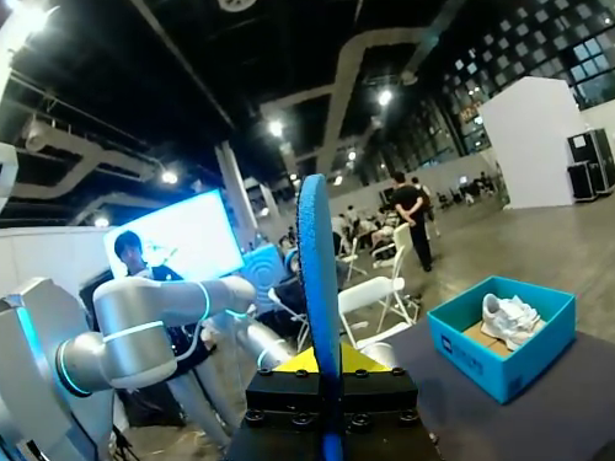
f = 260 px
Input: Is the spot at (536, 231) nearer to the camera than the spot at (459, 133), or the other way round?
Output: the spot at (536, 231)
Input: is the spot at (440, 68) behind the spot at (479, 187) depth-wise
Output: no
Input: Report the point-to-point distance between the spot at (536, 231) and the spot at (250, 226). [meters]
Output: 5.63m
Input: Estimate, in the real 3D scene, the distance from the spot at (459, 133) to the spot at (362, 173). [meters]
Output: 3.05m
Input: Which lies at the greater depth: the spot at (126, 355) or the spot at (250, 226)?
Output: the spot at (250, 226)
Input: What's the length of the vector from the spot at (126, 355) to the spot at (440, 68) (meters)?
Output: 7.60m
